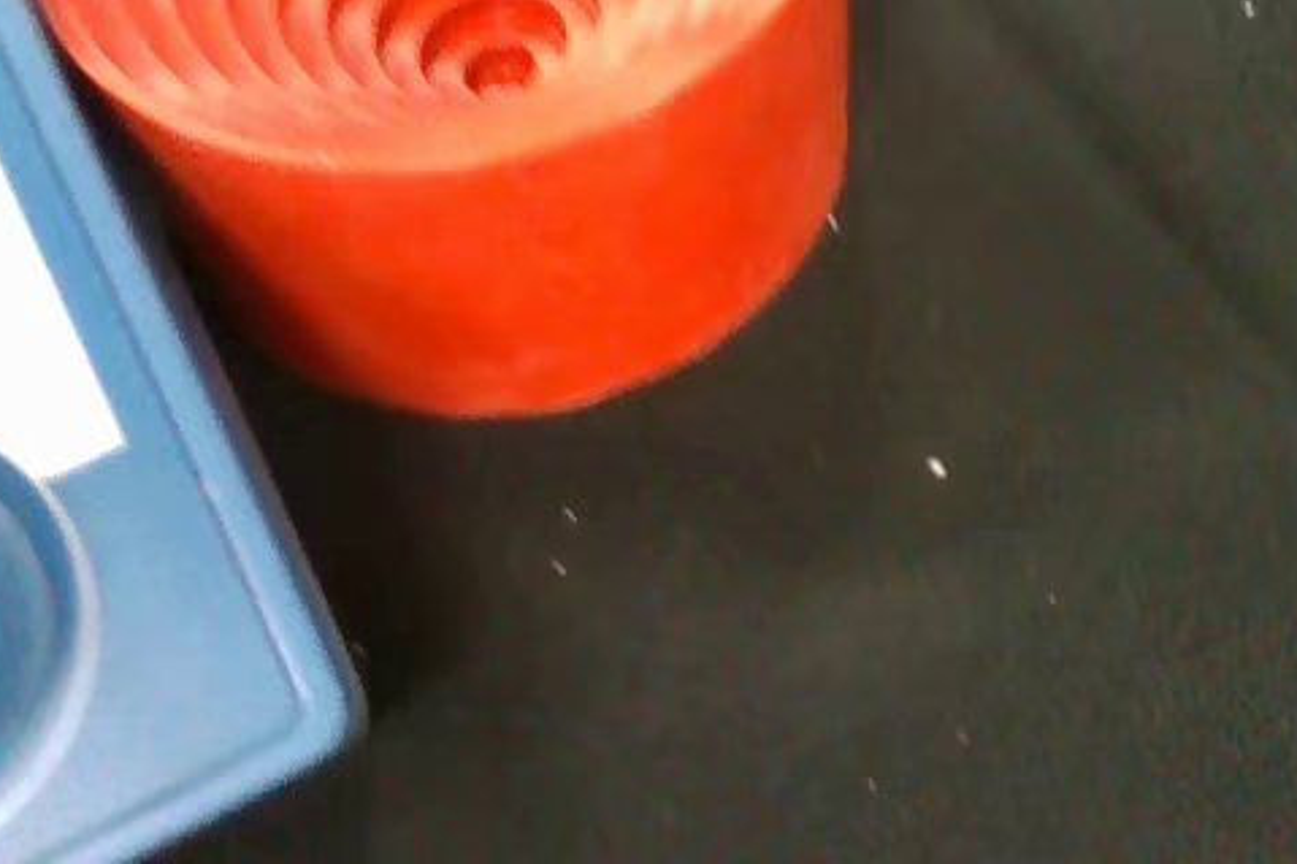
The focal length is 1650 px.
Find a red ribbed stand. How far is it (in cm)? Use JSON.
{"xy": [499, 171], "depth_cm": 16.4}
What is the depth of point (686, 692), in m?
0.181
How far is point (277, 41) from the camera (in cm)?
19.5
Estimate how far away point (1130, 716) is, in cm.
17.6
